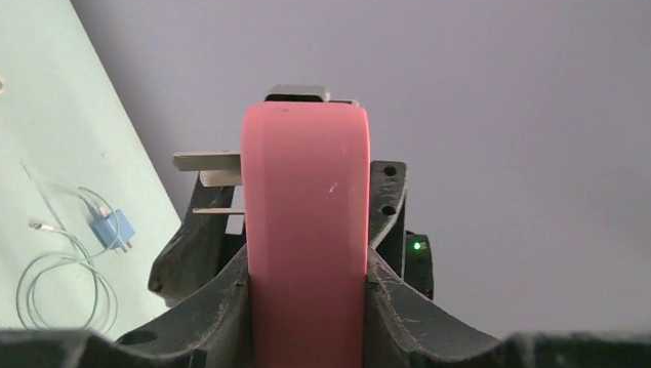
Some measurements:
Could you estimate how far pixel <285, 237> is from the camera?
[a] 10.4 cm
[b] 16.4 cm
a
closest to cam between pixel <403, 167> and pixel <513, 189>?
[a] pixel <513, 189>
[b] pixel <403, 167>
b
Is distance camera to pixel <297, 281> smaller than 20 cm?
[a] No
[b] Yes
b
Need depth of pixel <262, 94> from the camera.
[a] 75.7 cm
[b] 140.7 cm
a
